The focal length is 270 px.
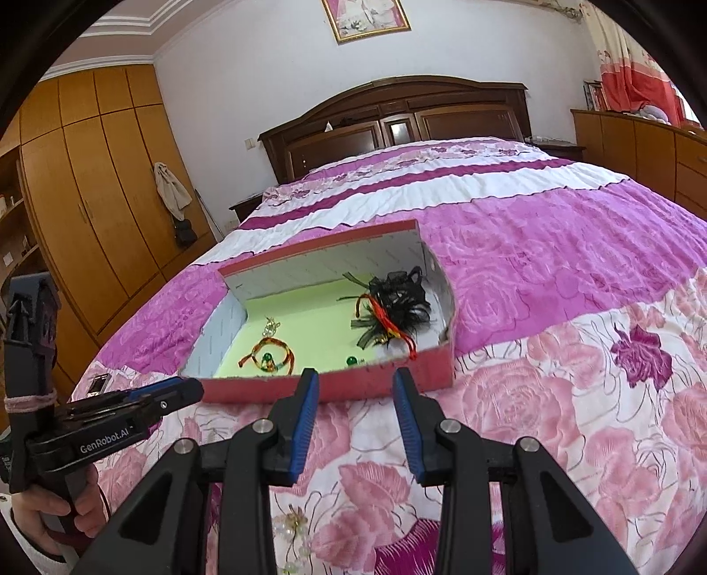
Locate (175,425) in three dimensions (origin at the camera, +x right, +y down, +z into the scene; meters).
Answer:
(-0.203, 0.134, 0.237)

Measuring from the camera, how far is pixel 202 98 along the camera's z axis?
5.055 ft

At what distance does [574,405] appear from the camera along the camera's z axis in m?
0.139

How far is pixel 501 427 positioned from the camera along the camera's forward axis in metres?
0.156

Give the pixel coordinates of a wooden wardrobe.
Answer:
(102, 199)

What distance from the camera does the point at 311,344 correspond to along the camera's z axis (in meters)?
0.294

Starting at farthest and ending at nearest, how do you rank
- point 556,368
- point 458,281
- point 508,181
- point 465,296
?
point 508,181 > point 458,281 > point 465,296 > point 556,368

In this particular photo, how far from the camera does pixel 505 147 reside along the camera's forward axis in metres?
1.089

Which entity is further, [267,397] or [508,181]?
[508,181]

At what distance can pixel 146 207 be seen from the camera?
1.567 meters

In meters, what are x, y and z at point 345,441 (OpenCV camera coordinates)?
(-0.007, 0.103, 0.192)

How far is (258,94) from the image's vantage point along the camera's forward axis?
1544 millimetres

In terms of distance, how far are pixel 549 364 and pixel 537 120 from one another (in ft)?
7.313

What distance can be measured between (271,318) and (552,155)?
196.3 centimetres

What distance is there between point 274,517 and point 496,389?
19.2 cm

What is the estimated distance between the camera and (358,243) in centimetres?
30.2

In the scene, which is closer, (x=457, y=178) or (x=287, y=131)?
(x=457, y=178)

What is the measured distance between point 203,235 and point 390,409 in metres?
2.569
